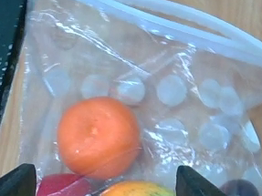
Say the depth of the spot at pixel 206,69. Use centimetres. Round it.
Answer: 36
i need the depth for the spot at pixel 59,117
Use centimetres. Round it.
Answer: 38
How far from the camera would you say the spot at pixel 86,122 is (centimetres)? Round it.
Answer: 31
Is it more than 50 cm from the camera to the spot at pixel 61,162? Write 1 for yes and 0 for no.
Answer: 0
